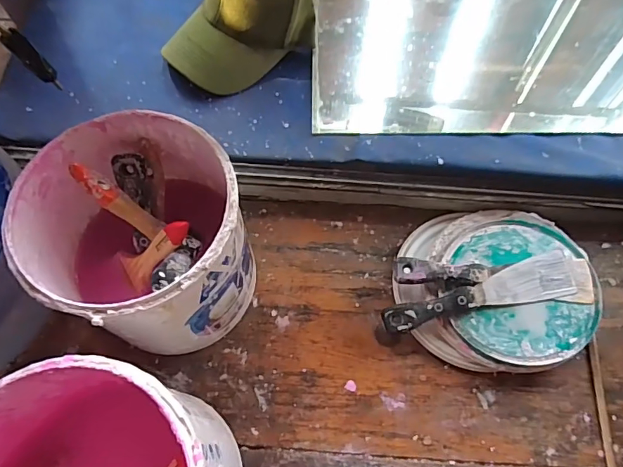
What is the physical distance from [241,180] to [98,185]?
183 mm

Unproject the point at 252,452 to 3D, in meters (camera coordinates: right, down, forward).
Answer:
(-0.059, 0.216, 0.457)

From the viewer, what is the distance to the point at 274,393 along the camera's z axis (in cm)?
48.1

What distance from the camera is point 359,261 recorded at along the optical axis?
54.4cm

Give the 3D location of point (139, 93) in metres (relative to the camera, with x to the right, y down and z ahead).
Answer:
(-0.223, -0.181, 0.601)

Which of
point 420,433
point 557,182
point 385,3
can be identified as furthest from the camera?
point 385,3

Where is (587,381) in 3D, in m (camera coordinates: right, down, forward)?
(0.287, 0.154, 0.482)

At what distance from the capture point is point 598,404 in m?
0.468

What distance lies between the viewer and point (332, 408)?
473mm

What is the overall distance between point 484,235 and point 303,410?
27.7 centimetres

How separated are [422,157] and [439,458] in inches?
12.40

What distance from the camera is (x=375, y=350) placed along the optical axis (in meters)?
0.496

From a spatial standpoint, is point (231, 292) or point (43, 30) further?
point (43, 30)

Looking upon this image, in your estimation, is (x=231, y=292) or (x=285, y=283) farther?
(x=285, y=283)

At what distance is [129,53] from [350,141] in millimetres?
333

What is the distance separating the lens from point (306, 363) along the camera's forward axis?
49.4 centimetres

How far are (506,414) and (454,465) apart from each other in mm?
75

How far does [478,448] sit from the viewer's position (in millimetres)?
458

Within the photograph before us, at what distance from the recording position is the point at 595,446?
1.491 ft

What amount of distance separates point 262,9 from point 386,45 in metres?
0.442

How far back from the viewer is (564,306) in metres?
0.478

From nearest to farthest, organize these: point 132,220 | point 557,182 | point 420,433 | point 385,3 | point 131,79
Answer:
point 132,220 → point 420,433 → point 557,182 → point 131,79 → point 385,3

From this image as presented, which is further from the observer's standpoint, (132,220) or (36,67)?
(132,220)
